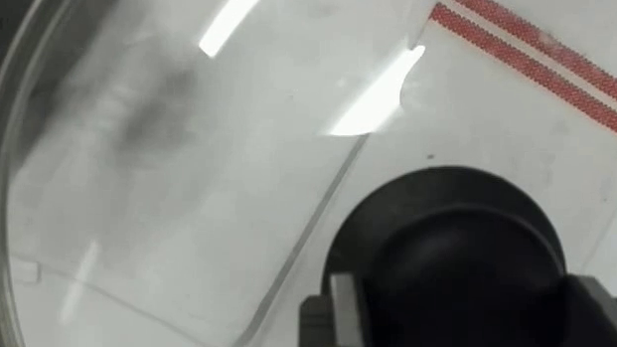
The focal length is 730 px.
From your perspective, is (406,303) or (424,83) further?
(424,83)

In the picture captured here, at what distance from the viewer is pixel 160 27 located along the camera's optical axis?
36.8 cm

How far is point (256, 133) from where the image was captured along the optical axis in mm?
377

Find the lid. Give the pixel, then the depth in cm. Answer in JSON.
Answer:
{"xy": [156, 208], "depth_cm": 37.4}

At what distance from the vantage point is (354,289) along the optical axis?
6.03 inches

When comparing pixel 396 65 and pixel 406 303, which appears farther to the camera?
pixel 396 65

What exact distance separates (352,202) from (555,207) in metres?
0.113

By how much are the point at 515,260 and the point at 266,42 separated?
0.240 m

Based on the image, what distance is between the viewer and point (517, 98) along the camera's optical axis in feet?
1.279

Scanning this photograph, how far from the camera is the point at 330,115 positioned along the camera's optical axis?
380 mm

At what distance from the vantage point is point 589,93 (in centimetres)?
39.4

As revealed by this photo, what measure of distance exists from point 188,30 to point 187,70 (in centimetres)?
1.9

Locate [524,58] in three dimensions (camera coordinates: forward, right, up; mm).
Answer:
(388, 113, 60)

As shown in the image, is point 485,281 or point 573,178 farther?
point 573,178

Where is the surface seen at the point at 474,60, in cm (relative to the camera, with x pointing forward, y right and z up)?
(38.6, 8.7, 5.9)

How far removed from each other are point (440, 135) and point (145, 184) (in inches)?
6.11

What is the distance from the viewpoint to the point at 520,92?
1.278ft

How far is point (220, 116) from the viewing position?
374mm
